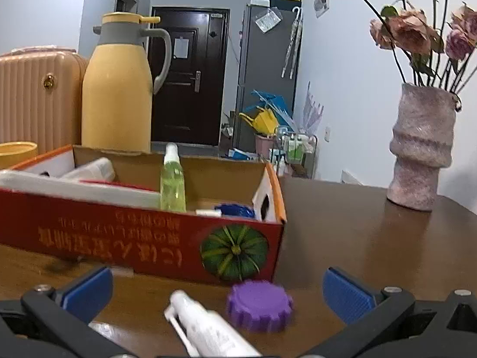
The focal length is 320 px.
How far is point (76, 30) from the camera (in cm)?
239.8
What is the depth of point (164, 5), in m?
4.243
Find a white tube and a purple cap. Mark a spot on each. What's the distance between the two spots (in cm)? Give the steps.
White tube: at (214, 329), depth ≈ 20.4 cm
Purple cap: at (260, 306), depth ≈ 24.1 cm
Difference in the image plane ≈ 3.5 cm
Depth difference = 24.1 - 20.4 = 3.7 cm
Total distance = √(difference in the image plane² + depth difference²) = √(3.5² + 3.7²) = 5.1 cm
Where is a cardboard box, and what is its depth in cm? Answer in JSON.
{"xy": [131, 227], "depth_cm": 27.8}
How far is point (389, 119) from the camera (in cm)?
111.1
